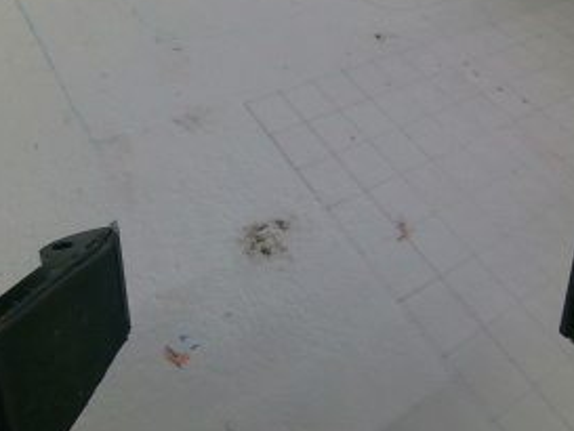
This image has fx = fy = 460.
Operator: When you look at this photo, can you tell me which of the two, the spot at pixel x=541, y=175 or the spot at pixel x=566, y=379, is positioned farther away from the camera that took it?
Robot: the spot at pixel x=541, y=175
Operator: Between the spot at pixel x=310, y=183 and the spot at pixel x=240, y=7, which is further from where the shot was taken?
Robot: the spot at pixel x=240, y=7
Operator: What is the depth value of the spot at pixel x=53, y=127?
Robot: 21.5 cm
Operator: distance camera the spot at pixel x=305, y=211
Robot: 19.7 cm
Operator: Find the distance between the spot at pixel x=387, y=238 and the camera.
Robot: 19.2 cm
